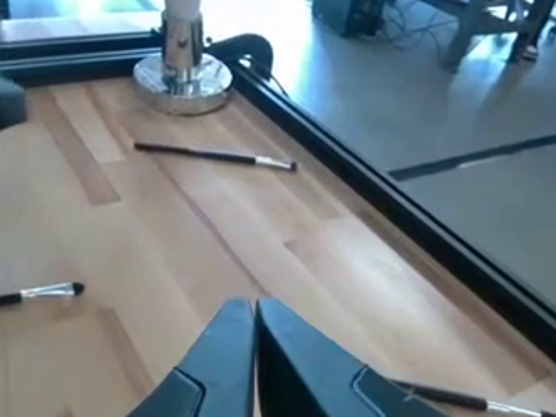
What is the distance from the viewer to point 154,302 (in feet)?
1.063

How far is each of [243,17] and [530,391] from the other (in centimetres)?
329.5

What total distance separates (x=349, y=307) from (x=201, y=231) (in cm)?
11.4

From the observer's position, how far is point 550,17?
3.892 m

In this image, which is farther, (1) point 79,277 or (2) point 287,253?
(2) point 287,253

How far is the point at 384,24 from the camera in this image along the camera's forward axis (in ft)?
11.333

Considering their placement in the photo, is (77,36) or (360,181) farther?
(77,36)

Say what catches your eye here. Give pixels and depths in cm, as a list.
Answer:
- light bulb lamp [181,19]: 49.4 cm
- black metal frame rail [382,188]: 44.8 cm
- pale ferrule [46,292]: 31.0 cm

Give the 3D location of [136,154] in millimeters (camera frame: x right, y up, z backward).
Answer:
(-119, 45, -449)

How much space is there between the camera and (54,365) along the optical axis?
274 millimetres

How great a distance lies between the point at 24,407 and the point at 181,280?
124 millimetres

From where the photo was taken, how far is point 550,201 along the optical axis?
224.1 cm

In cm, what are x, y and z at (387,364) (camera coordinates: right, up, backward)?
(6.3, -9.1, -32.3)

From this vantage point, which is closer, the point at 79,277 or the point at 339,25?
the point at 79,277

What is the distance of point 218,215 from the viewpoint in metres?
0.405

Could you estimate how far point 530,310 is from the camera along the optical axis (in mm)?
365

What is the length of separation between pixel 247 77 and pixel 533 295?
1.120 feet

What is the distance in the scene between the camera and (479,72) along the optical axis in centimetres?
327.7
